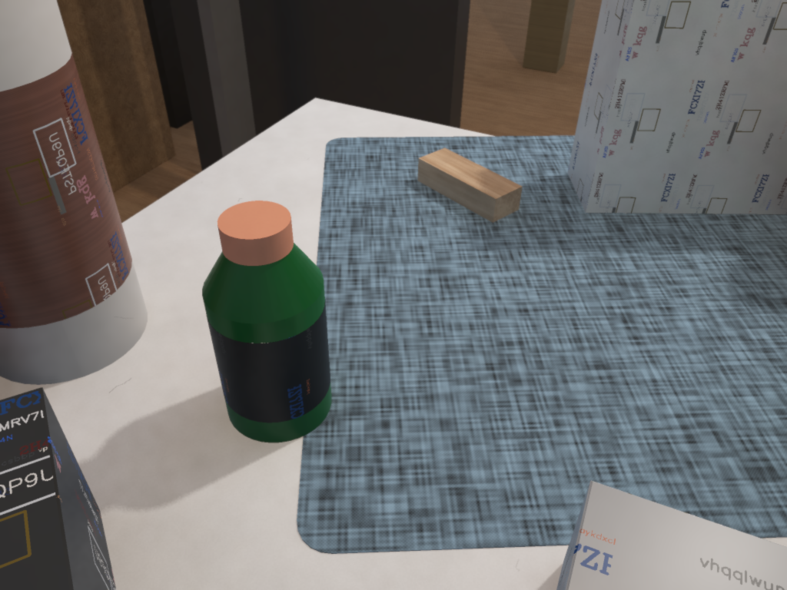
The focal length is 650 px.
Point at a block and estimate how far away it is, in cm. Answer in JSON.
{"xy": [469, 184], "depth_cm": 47.9}
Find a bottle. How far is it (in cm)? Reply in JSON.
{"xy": [268, 326], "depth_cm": 27.0}
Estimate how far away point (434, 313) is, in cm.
39.5
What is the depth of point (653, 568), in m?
0.21
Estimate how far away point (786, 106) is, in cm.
43.6
